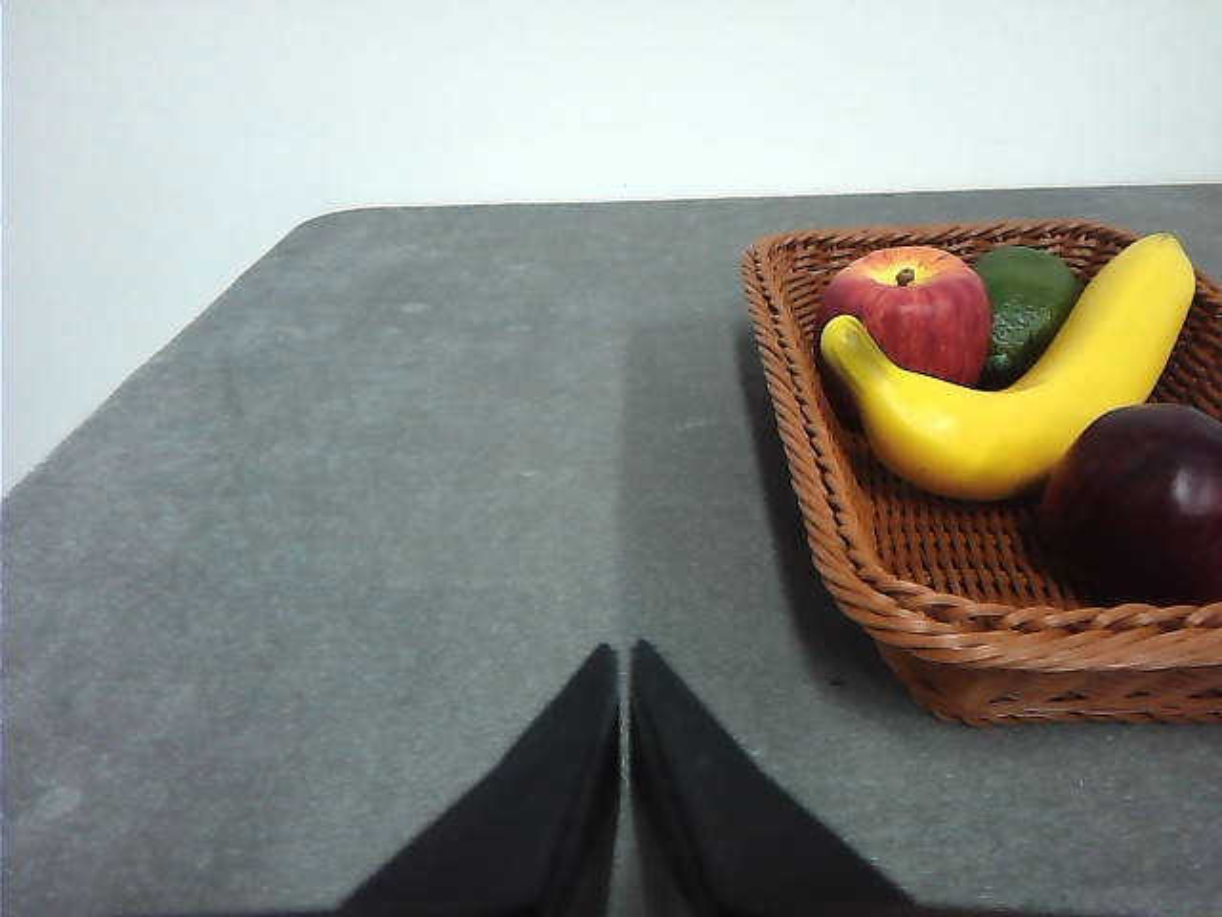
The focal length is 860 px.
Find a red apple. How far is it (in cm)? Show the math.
Pixel: (919, 297)
Edge pixels: (834, 280), (990, 331)
Size in the image = sqrt((990 - 834)^2 + (331 - 280)^2) = 164 px
Actual size ≈ 6.4 cm
Depth = focal length * actual size / size in the image = 860 * 6.4 / 164 = 33.6 cm
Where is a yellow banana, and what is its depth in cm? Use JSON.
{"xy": [965, 444], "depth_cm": 29.7}
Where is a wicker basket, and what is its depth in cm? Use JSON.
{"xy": [986, 639], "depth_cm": 20.7}
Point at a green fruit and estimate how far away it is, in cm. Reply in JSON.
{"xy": [1033, 287], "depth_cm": 36.9}
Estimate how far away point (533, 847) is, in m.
0.075
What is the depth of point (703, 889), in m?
0.070
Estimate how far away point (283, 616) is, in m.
0.305
